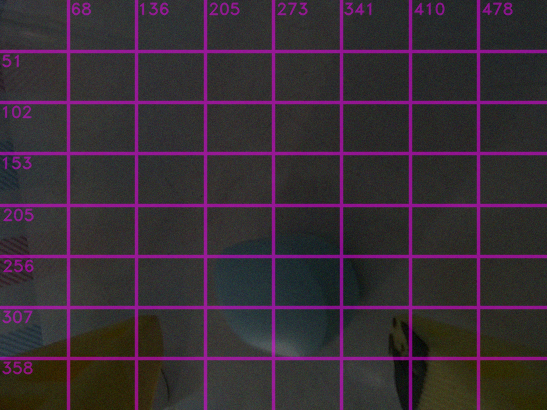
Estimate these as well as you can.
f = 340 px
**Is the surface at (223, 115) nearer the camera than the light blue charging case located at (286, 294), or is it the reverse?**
the light blue charging case located at (286, 294)

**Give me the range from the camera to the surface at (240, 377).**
roughly 18.0 centimeters

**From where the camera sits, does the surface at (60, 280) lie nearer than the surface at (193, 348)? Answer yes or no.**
no

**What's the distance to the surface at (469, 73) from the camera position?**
roughly 8.8 centimeters

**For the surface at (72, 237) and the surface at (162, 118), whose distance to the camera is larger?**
the surface at (72, 237)

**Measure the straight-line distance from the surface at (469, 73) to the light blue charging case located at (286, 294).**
roughly 8.3 centimeters

